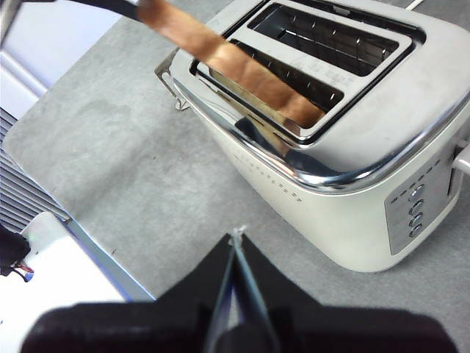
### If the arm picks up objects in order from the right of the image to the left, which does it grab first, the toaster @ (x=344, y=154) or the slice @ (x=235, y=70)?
the toaster

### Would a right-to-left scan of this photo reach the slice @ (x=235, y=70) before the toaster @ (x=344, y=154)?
no

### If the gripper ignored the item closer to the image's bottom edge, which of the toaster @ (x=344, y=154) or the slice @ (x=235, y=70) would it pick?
the slice

